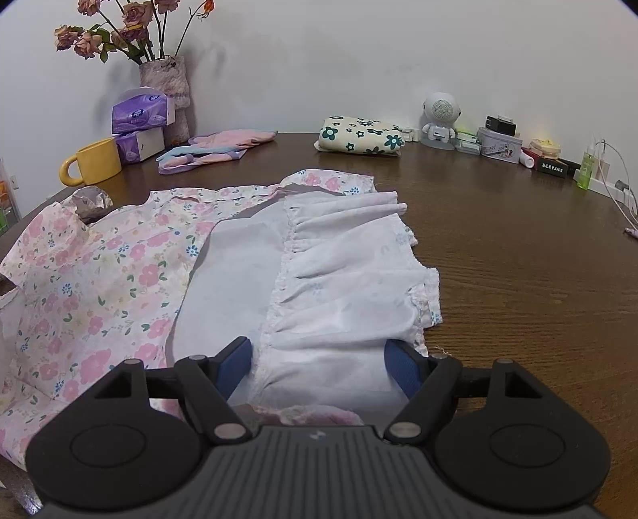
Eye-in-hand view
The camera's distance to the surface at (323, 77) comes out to 0.630 m.
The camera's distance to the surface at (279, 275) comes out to 0.215 m.
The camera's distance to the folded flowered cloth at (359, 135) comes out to 0.489 m.
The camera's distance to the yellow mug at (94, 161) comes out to 0.454 m.
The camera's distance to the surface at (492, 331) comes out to 0.174 m.
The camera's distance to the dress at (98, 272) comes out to 0.188 m.
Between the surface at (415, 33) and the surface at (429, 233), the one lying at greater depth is the surface at (415, 33).
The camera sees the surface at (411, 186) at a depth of 0.388 m.
